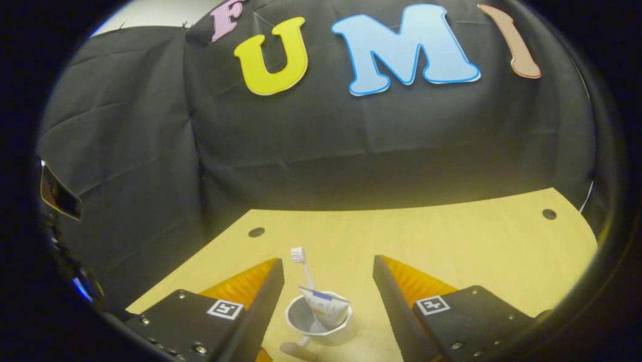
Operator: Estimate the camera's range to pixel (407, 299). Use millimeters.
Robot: Looks like 81 millimeters.
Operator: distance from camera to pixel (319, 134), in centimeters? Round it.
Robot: The depth is 57 centimeters.
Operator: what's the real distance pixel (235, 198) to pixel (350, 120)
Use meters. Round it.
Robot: The distance is about 0.65 meters.
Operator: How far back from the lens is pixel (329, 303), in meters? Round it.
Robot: Its depth is about 0.14 meters.
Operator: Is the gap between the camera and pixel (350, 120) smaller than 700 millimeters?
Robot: Yes.
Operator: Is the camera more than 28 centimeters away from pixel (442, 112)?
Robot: Yes.
